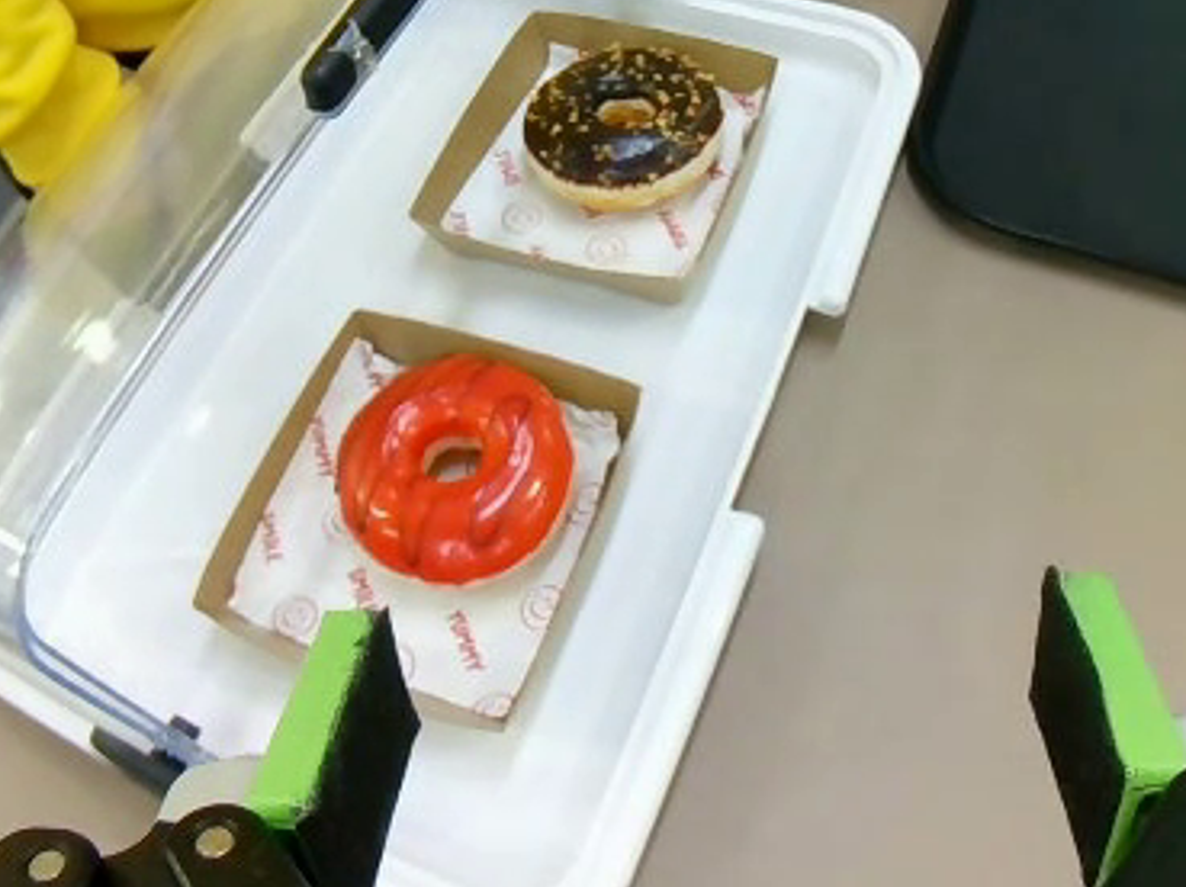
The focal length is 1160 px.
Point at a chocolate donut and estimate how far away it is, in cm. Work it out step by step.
Location: (625, 123)
Endpoints: (525, 128), (718, 128)
Size in the image = 718 − 525 = 193 px
True size ≈ 9.0 cm
Distance from the camera = focal length × true size / size in the image = 1160 × 9.0 / 193 = 54.1 cm
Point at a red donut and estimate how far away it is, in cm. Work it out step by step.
Location: (441, 531)
Endpoints: (339, 469), (570, 469)
Size in the image = 570 − 339 = 231 px
True size ≈ 8.9 cm
Distance from the camera = focal length × true size / size in the image = 1160 × 8.9 / 231 = 44.7 cm
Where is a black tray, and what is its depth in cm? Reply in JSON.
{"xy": [1161, 81], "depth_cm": 56.6}
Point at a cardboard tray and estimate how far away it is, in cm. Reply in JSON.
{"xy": [747, 72], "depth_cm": 55.7}
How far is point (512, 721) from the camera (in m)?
0.401
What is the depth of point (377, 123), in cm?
57.8
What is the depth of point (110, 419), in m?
0.283
